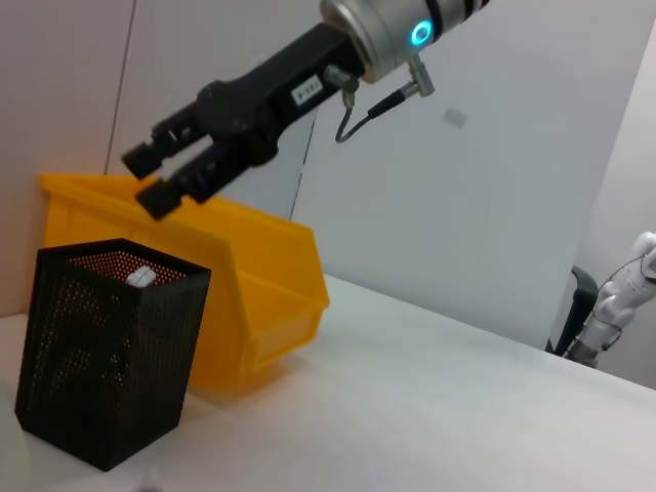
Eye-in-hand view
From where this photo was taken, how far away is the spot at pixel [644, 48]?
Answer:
78.4 cm
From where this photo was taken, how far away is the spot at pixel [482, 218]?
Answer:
87.3 cm
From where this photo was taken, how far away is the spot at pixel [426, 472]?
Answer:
44.3 cm
